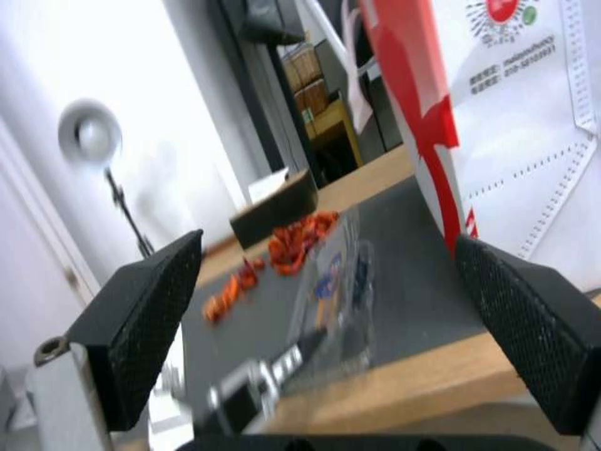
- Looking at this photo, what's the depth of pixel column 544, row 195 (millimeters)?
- Roughly 238 millimeters.
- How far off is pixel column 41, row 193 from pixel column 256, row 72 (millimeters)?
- They're about 731 millimeters apart.
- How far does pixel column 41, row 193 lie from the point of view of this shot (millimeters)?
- It's roughly 919 millimeters from the lens.
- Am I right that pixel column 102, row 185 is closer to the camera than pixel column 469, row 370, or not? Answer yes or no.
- no
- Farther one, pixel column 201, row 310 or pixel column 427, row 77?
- Pixel column 201, row 310 is the more distant one.
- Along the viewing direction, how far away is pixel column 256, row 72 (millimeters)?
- It's 1047 millimeters away.
